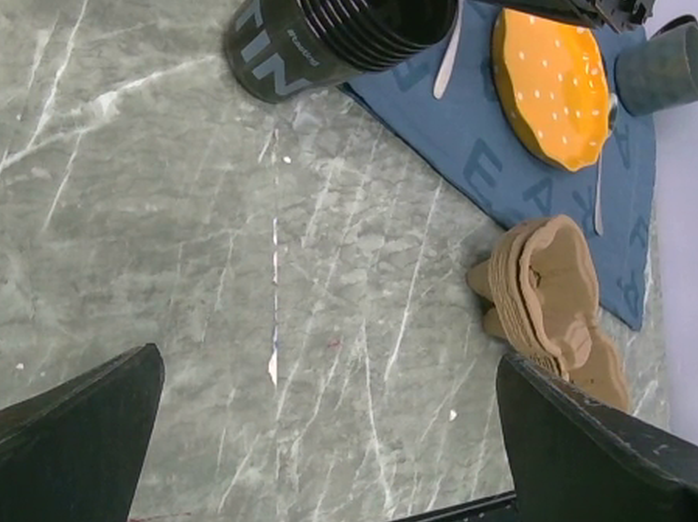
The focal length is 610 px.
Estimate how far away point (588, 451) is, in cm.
9.1
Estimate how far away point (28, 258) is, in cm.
30.6
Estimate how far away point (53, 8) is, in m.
0.32
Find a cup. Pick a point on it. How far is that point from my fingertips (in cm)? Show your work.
Where the fingertips would meet: at (326, 362), depth ~ 14.9 cm
Cup: at (669, 72), depth ~ 70.4 cm
Forward = object depth - fingertip depth = 70.4 - 14.9 = 55.5 cm
Right of the fingertips ~ 37.8 cm
Down from the fingertips ~ -27.2 cm
Straight-line distance = sqrt(forward**2 + right**2 + down**2) = sqrt(55.5**2 + 37.8**2 + (-27.2)**2) = 72.4 cm
